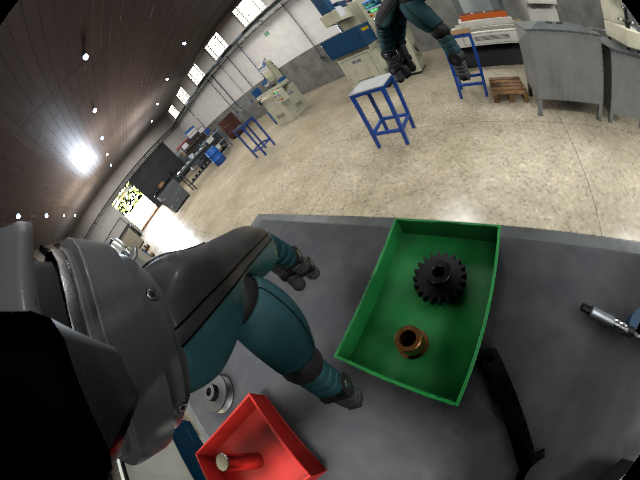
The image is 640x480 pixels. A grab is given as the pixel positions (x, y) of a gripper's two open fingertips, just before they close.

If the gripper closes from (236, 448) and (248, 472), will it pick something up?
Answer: Yes

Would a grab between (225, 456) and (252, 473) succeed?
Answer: Yes

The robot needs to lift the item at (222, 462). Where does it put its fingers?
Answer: [[236, 447], [242, 476]]

